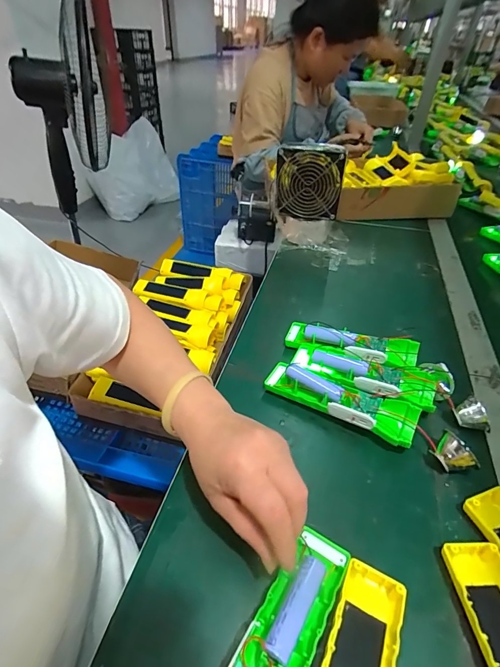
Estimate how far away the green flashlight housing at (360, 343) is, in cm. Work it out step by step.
Endpoints: (287, 333), (417, 355)
Actual span ≈ 17.0 cm
Span in the image = sqrt((417 - 287)^2 + (355 - 333)^2) = 132 px
Focal length ≈ 360 px
Depth = focal length * actual span / span in the image = 360 * 17.0 / 132 = 46.4 cm
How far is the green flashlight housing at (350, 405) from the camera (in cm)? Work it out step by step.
Endpoints: (272, 369), (415, 432)
Actual span ≈ 17.1 cm
Span in the image = sqrt((415 - 272)^2 + (432 - 369)^2) = 156 px
Depth = focal length * actual span / span in the image = 360 * 17.1 / 156 = 39.5 cm
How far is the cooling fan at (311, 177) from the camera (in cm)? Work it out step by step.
Endpoints: (310, 144), (310, 221)
Actual span ≈ 14.2 cm
Span in the image = 221 - 144 = 77 px
Depth = focal length * actual span / span in the image = 360 * 14.2 / 77 = 66.4 cm
